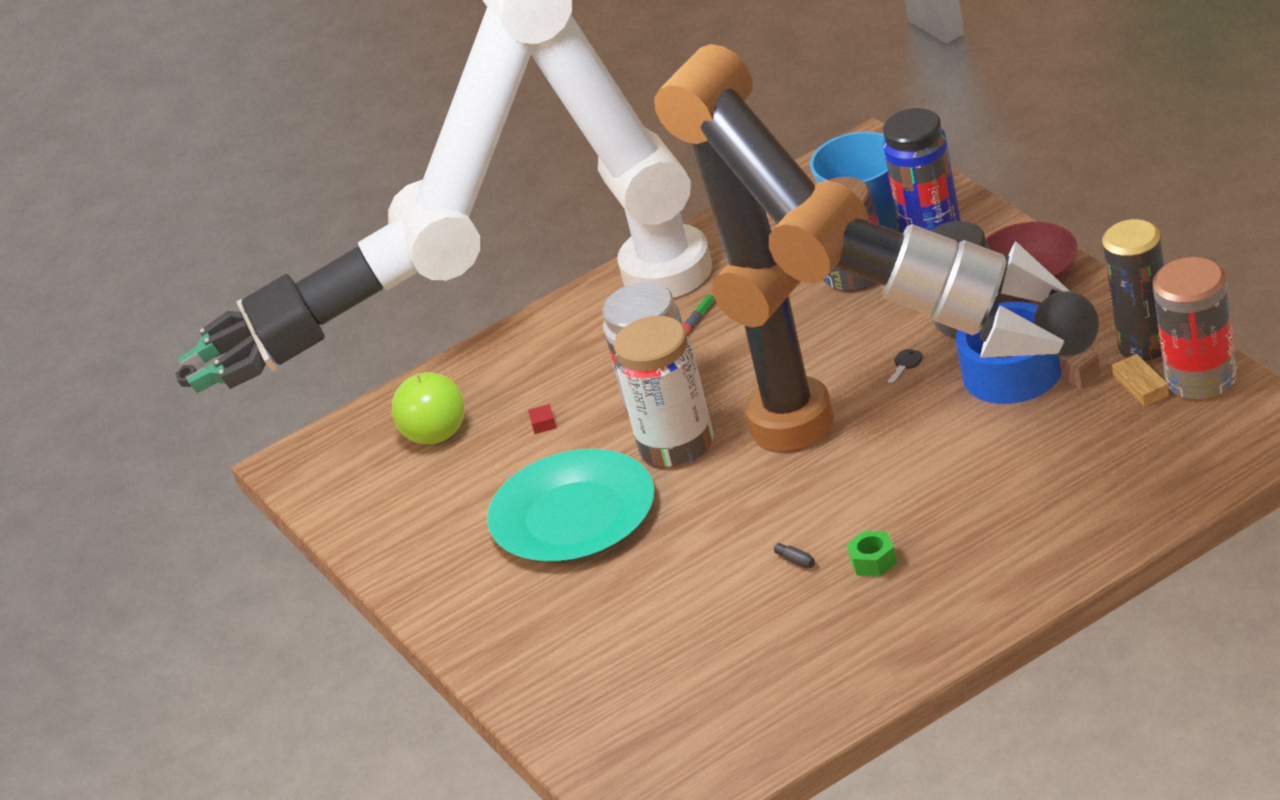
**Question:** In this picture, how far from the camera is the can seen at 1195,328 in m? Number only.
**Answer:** 3.03

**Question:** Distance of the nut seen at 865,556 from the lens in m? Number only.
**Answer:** 2.98

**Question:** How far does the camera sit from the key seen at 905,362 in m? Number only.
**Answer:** 3.22

